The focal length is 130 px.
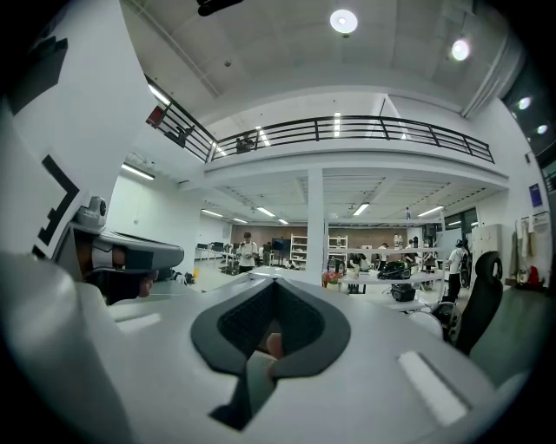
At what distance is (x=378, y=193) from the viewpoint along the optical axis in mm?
2527

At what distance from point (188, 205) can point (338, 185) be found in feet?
13.552

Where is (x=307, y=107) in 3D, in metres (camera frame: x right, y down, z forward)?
(1.066, -3.934, 3.830)

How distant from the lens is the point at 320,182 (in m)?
1.757

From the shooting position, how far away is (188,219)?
3.492m

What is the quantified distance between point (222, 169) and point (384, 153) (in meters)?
2.821

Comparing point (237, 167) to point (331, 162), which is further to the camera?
point (237, 167)

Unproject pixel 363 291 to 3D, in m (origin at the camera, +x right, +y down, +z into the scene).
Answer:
(2.416, 2.098, 3.047)

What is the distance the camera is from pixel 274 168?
2036 millimetres

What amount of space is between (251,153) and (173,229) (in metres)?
2.918

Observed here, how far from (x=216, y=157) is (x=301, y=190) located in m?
2.198

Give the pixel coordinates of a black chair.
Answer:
[477, 304]

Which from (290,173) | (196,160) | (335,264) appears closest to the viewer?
(335,264)

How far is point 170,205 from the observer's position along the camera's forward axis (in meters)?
2.940

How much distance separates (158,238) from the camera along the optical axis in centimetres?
259.8

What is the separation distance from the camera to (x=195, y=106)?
2823mm

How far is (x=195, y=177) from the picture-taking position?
8.305ft

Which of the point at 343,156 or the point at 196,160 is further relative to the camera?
the point at 196,160
